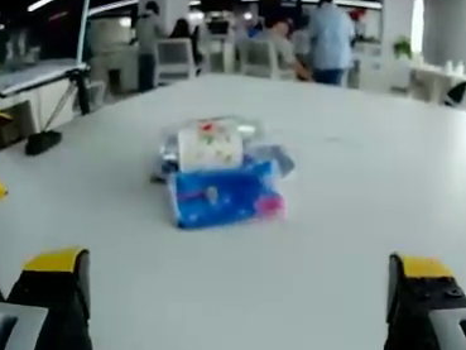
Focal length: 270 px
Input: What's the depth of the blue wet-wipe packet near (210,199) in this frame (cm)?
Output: 33.0 centimeters
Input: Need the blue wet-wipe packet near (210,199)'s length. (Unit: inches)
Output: 5.0 inches
